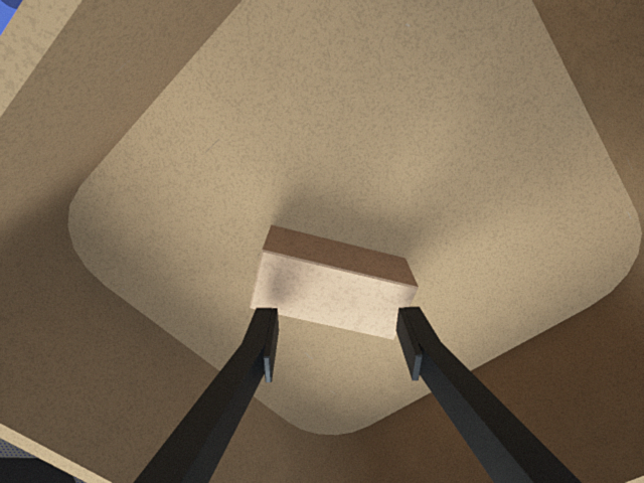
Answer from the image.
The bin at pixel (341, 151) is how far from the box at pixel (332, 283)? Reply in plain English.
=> The segment joining the box at pixel (332, 283) and the bin at pixel (341, 151) has a length of 6 cm.
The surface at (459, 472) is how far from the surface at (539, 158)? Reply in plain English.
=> The segment joining the surface at (539, 158) and the surface at (459, 472) has a length of 16 cm.
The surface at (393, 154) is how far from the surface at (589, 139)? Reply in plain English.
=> The segment joining the surface at (589, 139) and the surface at (393, 154) has a length of 9 cm.
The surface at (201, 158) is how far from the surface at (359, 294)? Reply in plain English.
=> The segment joining the surface at (359, 294) and the surface at (201, 158) has a length of 10 cm.
